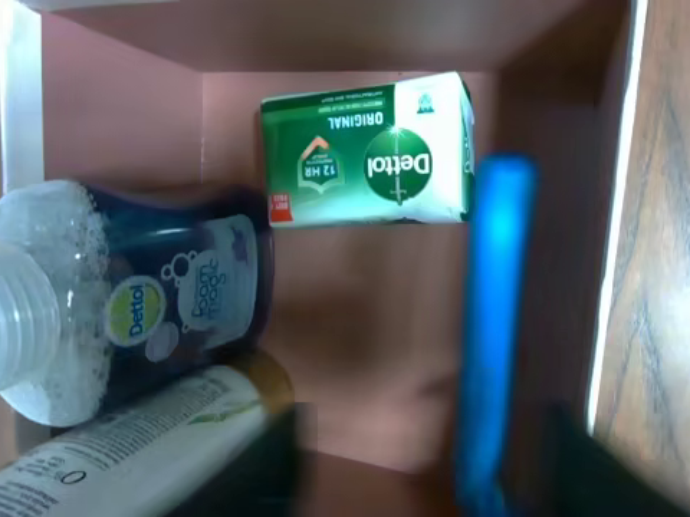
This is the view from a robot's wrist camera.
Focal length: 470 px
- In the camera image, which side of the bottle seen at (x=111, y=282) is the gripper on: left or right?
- right
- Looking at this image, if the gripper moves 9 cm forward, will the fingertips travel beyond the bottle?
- yes
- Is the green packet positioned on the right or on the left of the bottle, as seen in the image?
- right
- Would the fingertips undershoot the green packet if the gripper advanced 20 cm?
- no
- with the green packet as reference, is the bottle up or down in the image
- down
